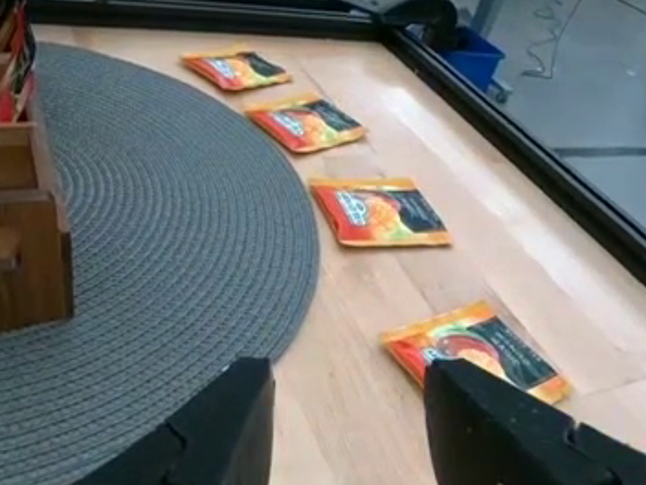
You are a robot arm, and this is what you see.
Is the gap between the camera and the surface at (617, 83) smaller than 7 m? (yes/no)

yes

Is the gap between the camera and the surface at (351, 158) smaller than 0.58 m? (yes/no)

yes

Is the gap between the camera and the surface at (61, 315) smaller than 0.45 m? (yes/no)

yes

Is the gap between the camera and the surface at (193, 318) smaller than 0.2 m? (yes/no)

no

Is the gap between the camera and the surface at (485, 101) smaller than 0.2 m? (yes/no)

no

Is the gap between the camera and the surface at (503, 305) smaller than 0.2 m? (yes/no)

no

